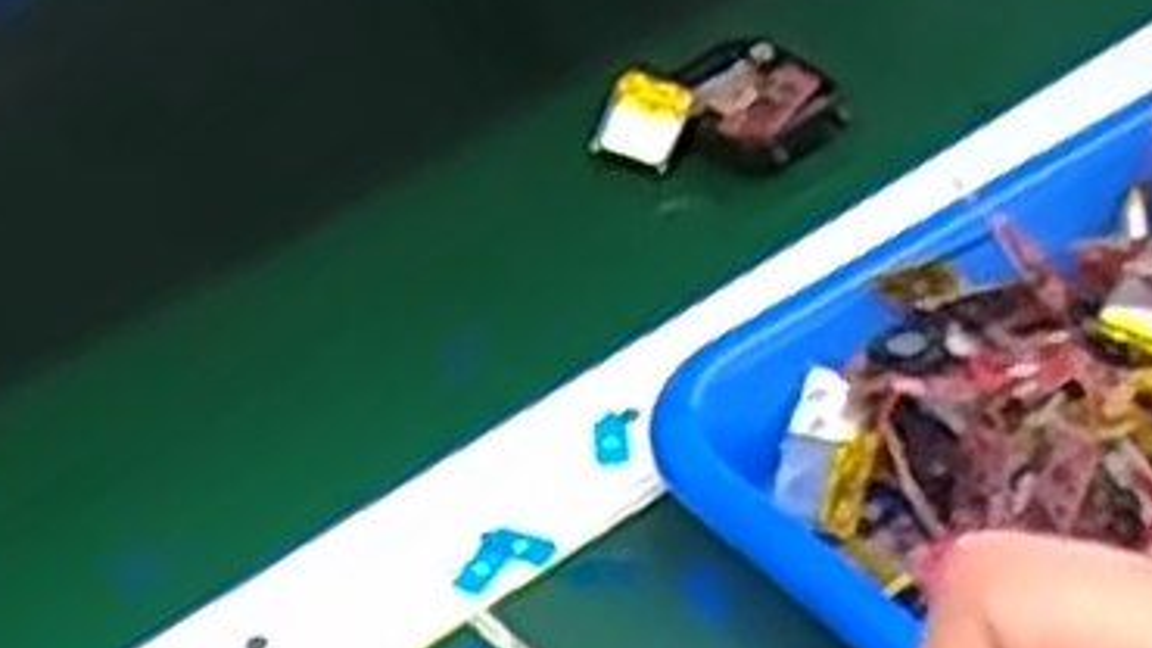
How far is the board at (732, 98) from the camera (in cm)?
54.4
